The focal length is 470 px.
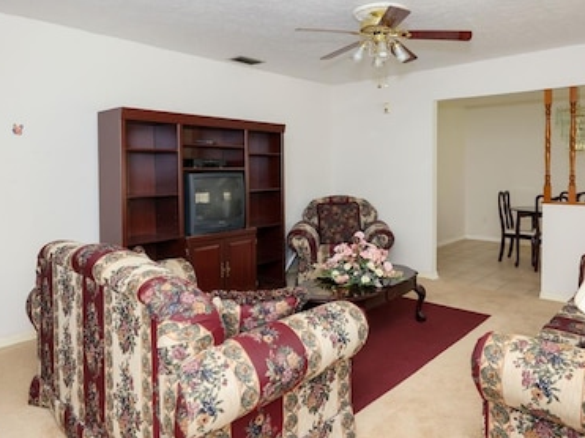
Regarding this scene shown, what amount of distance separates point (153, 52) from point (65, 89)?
932 millimetres

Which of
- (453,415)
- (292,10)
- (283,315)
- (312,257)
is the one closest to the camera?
(283,315)

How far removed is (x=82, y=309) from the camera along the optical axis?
2132 millimetres

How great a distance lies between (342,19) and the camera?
362 cm

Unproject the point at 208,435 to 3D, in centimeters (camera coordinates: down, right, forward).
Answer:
(76, -29, 169)

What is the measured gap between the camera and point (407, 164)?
18.8 ft

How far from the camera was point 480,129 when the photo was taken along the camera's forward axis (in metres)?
8.24

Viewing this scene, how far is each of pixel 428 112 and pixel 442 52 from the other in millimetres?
946

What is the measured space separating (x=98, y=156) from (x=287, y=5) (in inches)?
83.2

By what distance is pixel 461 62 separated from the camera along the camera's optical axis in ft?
16.5

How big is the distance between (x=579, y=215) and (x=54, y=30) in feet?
16.2

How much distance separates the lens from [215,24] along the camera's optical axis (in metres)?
3.85

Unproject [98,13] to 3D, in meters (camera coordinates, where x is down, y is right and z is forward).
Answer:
(-1.53, -1.42, 3.65)

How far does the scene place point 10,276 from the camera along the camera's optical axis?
3.84 metres

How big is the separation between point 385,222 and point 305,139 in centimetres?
151

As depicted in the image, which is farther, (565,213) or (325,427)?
(565,213)

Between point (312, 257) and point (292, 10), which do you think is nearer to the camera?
point (292, 10)

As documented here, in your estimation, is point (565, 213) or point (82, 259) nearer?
point (82, 259)

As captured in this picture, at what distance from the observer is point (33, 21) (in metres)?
3.85

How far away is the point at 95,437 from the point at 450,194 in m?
7.09

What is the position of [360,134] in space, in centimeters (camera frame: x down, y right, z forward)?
(-112, 92, 622)

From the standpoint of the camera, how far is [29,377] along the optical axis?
322 cm

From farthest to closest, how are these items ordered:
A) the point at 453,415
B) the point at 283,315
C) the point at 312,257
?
the point at 312,257
the point at 453,415
the point at 283,315
